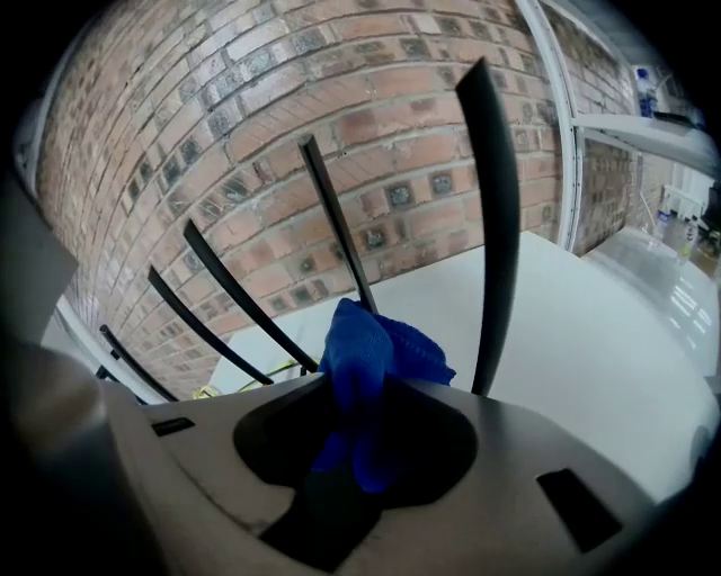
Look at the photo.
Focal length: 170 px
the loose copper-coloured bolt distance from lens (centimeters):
Loose copper-coloured bolt not found
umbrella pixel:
Not in the image
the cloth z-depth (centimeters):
9.6
